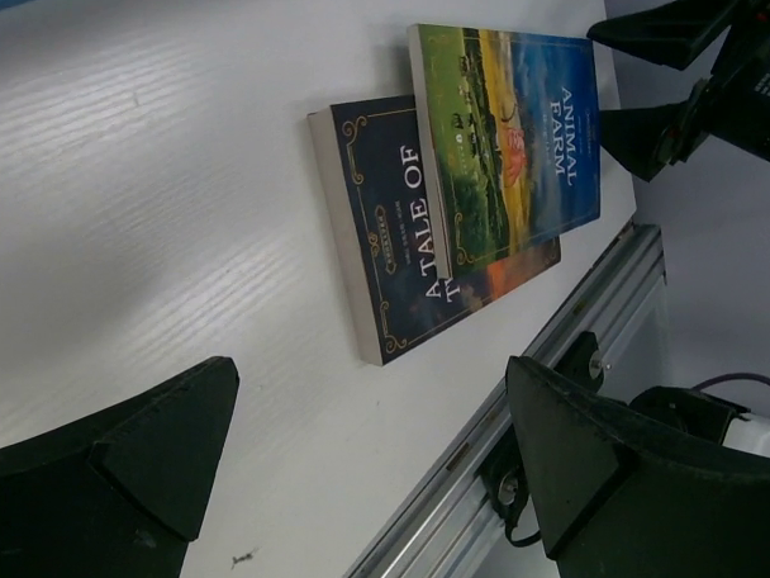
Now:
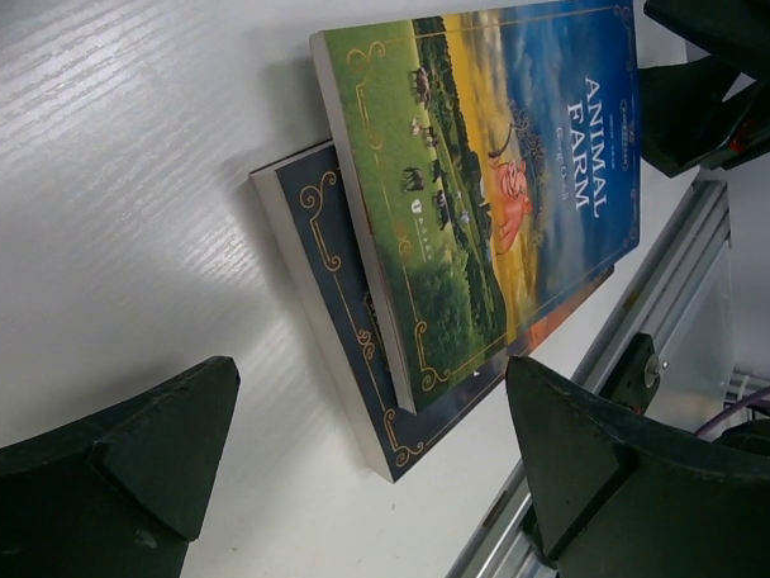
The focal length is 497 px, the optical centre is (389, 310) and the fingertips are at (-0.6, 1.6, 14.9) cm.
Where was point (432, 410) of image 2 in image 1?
[416, 313]
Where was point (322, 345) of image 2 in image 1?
[338, 240]
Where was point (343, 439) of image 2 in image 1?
[346, 327]
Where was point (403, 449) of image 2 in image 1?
[391, 338]
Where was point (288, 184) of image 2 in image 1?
[337, 116]
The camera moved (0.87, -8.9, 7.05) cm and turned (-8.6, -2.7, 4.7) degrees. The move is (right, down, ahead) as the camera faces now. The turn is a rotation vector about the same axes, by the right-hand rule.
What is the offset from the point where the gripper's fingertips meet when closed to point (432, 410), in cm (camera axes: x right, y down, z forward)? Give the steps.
In image 1: (416, 313)
Lens distortion: small
With the camera's turn undone = (416, 313) rotated by (8.6, 2.7, -4.7) degrees = (437, 235)
Shift in y = 235 - 410 = -175 px
Pixels from centre = 235 - 310 = -75 px
Depth = (focal length * move down - pixels from centre * move ahead) / shift = (497 * (-8.9) - (-75) * 7.05) / (-175) = (-4423.3 - (-528.75)) / (-175) = -3894.55 / (-175) = 22.3 cm
Right of the camera = (x - centre x) * depth / focal length = (432 - 389) * 22.3 / 497 = 1.9 cm
Down from the camera = (y - centre y) * depth / focal length = (410 - 310) * 22.3 / 497 = 4.5 cm
Offset = (right, down, depth) - fingertips = (1.9, 4.5, 22.3) - (-0.6, 1.6, 14.9) = (2.5, 2.9, 7.4) cm
Between the fingers? no
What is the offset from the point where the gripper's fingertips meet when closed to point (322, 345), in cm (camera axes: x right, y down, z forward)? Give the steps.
In image 1: (338, 240)
Lens distortion: small
With the camera's turn undone = (338, 240) rotated by (8.6, 2.7, -4.7) degrees = (351, 166)
Shift in y = 166 - 345 = -179 px
Pixels from centre = 166 - 310 = -144 px
Depth = (focal length * move down - pixels from centre * move ahead) / shift = (497 * (-8.9) - (-144) * 7.05) / (-179) = (-4423.3 - (-1015.2)) / (-179) = -3408.1 / (-179) = 19.0 cm
Right of the camera = (x - centre x) * depth / focal length = (322 - 389) * 19.0 / 497 = -2.6 cm
Down from the camera = (y - centre y) * depth / focal length = (345 - 310) * 19.0 / 497 = 1.3 cm
Offset = (right, down, depth) - fingertips = (-2.6, 1.3, 19.0) - (-0.6, 1.6, 14.9) = (-2.0, -0.3, 4.1) cm
Between the fingers? no
